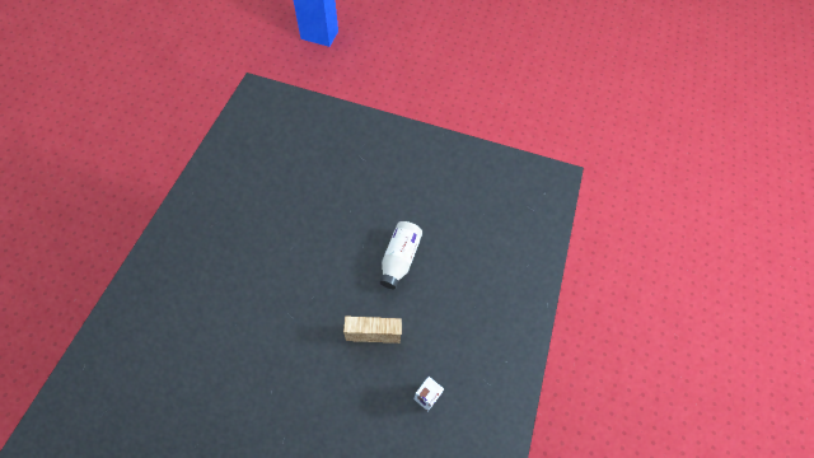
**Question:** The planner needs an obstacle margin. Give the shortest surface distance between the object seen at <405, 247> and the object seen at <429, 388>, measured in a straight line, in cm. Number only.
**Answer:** 16.4

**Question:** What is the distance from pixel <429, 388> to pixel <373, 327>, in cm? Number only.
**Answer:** 12.9

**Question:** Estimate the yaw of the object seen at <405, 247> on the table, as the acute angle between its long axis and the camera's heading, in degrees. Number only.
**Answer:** 15

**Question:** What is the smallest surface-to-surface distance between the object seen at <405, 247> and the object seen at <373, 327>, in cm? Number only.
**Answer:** 6.4

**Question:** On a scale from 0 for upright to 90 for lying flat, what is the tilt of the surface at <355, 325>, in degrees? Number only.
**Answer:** 89

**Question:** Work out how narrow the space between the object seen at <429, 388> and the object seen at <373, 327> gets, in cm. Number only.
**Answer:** 7.8

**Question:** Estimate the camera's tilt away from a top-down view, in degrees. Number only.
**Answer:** 27

